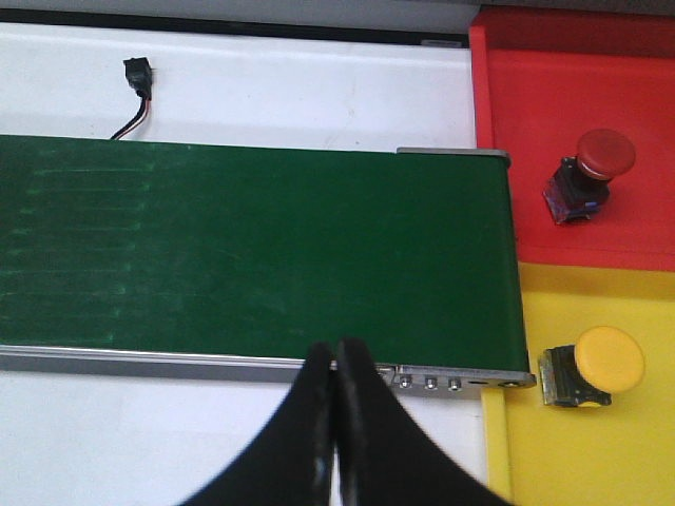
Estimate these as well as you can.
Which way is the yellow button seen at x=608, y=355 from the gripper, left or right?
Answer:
Right.
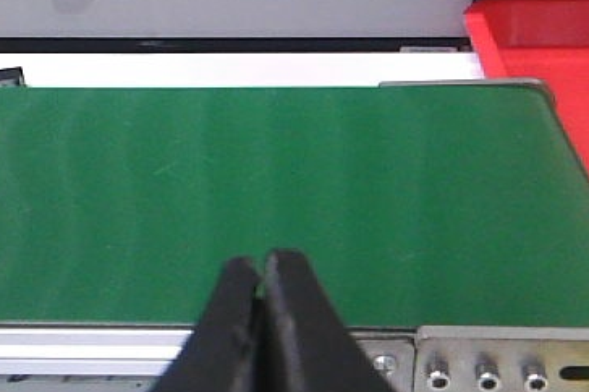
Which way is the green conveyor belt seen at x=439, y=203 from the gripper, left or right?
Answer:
Right.
